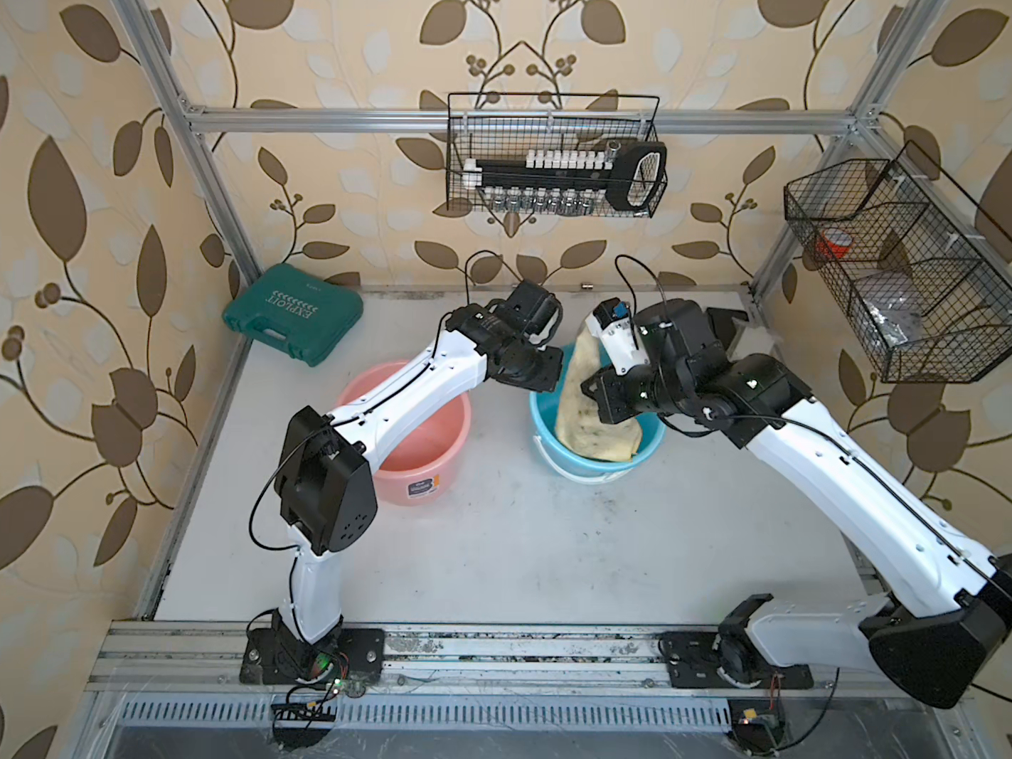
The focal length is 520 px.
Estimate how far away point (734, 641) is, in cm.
65.7
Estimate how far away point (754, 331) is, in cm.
105.5
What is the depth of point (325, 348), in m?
1.087
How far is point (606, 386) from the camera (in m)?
0.631
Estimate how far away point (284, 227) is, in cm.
112.7
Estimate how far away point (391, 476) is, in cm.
77.8
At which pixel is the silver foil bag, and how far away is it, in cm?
(892, 300), 74.6 cm
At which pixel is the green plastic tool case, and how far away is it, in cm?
(306, 314), 110.9 cm
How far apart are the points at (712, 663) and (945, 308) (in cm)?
59.6
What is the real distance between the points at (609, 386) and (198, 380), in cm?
79.8
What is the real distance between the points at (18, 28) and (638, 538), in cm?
110.7
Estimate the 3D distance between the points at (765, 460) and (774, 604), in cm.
28.1
